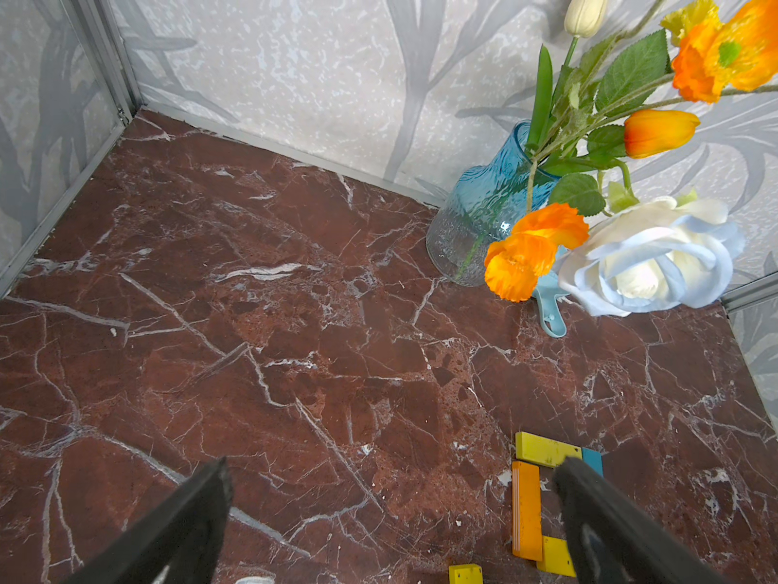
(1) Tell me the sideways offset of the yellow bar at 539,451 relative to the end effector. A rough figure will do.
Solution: right 180 mm
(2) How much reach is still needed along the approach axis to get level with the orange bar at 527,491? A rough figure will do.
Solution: 175 mm
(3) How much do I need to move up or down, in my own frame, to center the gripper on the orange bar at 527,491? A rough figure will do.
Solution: down 275 mm
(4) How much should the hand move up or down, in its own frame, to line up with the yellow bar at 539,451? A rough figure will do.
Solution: down 259 mm
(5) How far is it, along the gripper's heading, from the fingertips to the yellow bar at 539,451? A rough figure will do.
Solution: 213 mm
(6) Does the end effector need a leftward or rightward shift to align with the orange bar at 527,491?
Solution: right
